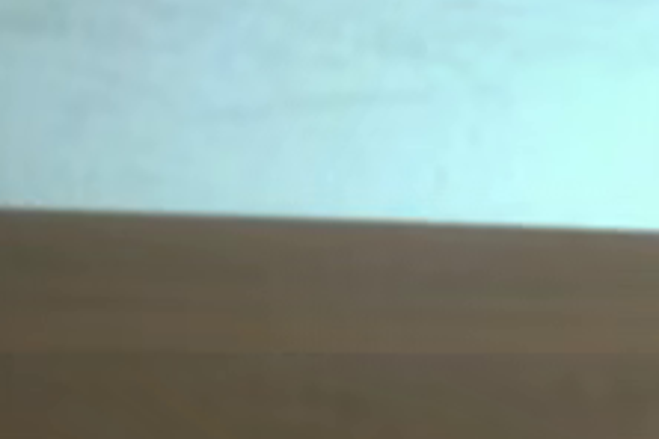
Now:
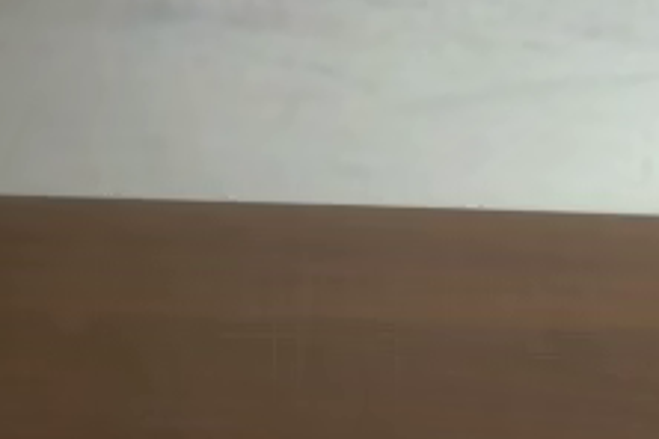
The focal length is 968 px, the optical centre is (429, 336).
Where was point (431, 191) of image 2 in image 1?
[226, 199]
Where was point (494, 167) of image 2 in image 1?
[289, 176]
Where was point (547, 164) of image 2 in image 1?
[342, 174]
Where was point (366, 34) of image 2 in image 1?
[152, 42]
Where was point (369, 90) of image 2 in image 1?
[157, 98]
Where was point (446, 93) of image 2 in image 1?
[238, 103]
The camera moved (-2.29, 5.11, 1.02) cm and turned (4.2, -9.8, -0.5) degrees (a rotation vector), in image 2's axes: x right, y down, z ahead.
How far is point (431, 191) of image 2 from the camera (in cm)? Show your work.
Same point in image 1: (226, 199)
Lens distortion: small
Without the rotation = (226, 199) rotated by (-4.2, 9.8, 0.5) degrees = (396, 272)
Parallax in y = 272 - 191 = 81 px
Pixels from centre = 272 - 336 = -64 px
Depth = (focal length · move down - pixels from centre · move ahead) / parallax = (968 · 5.11 - (-64) · 1.02) / 81 = (4946.48 - (-65.28)) / 81 = 5011.76 / 81 = 61.9 cm
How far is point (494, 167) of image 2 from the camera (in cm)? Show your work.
Same point in image 1: (289, 176)
Lens distortion: small
Without the rotation = (289, 176) rotated by (-4.2, 9.8, 0.5) degrees = (457, 249)
Parallax in y = 249 - 167 = 82 px
Pixels from centre = 249 - 336 = -87 px
Depth = (focal length · move down - pixels from centre · move ahead) / parallax = (968 · 5.11 - (-87) · 1.02) / 82 = (4946.48 - (-88.74)) / 82 = 5035.22 / 82 = 61.4 cm
